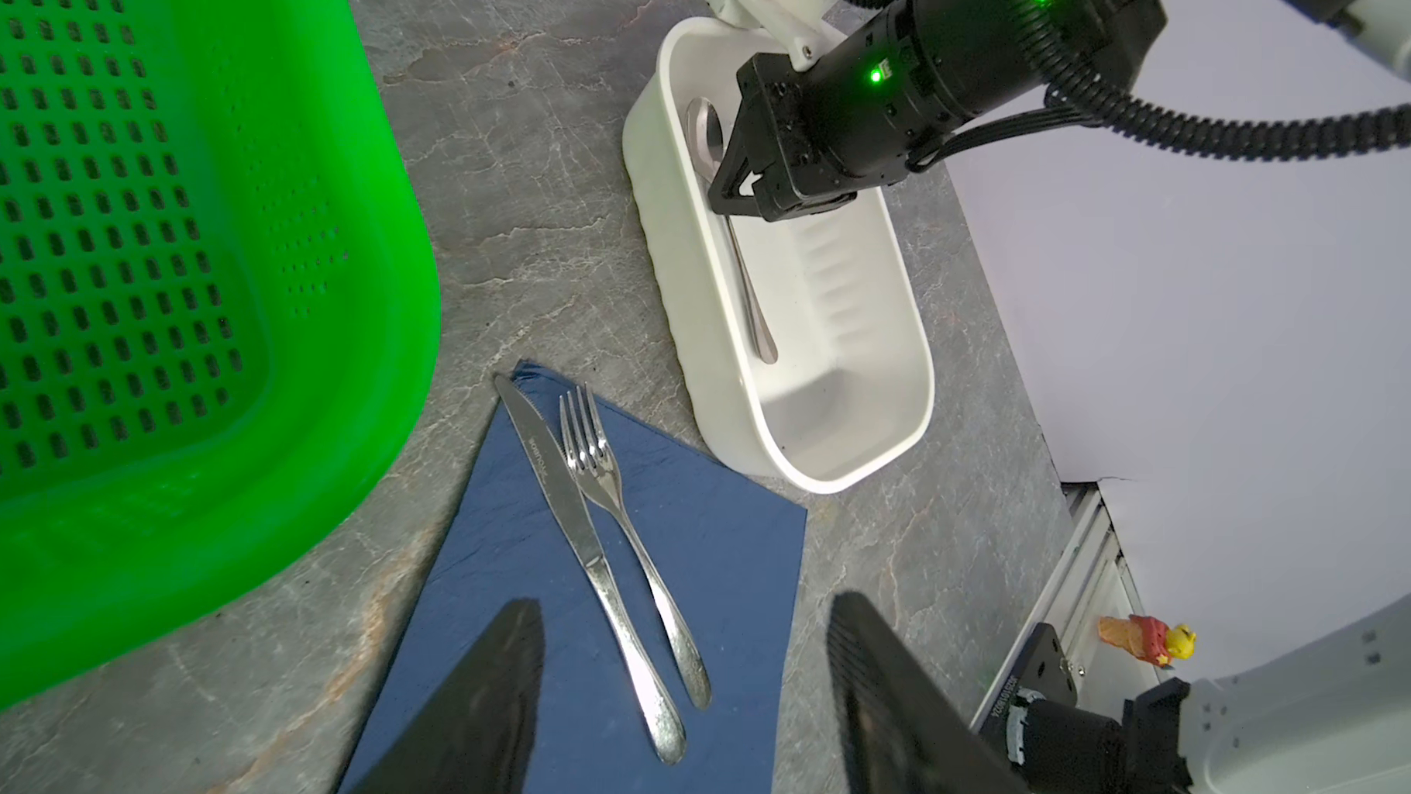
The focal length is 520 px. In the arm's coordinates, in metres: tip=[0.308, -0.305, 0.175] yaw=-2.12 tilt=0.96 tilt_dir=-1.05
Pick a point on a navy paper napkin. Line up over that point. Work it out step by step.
Navy paper napkin: pixel (727, 557)
Spot straight below the gripper: (457, 574)
Offset right in the image ≈ 0.143 m
Offset up in the image ≈ 0.002 m
Image right, in the arm's axes = (cos(yaw), sin(yaw)) = (cos(-2.12), sin(-2.12)) = (-0.522, -0.853)
Image up, in the arm's axes = (-sin(yaw), cos(yaw)) = (0.853, -0.522)
Move = offset right × image right + offset up × image up = 0.143 × (-0.522, -0.853) + 0.002 × (0.853, -0.522) = (-0.073, -0.123) m
Goal = tip + move = (0.308, -0.305) + (-0.073, -0.123) = (0.235, -0.428) m
Distance to move = √((-0.073)² + (-0.123)²) = 0.143 m
Lined up already (within 0.02 m)? 0.143 ≥ 0.02, so no
